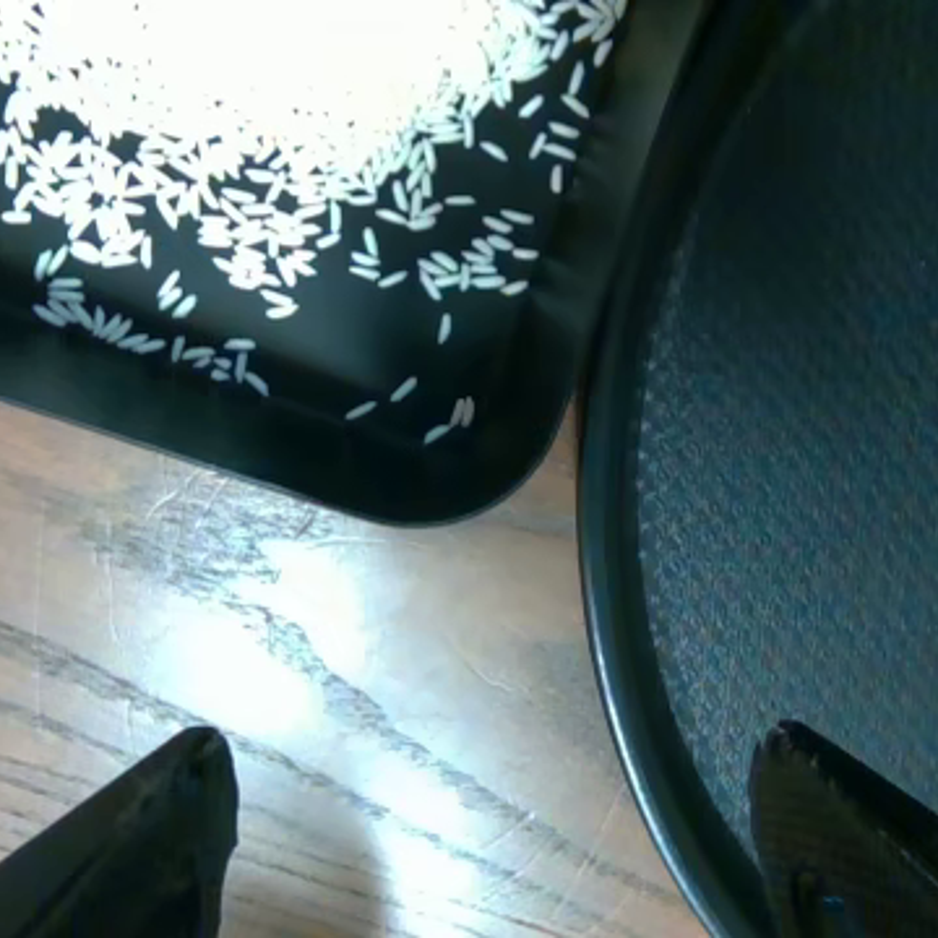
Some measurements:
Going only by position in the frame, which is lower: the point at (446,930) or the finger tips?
The point at (446,930).
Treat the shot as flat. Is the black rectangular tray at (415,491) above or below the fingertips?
Above.
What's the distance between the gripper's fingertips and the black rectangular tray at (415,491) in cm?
Approx. 8 centimetres.
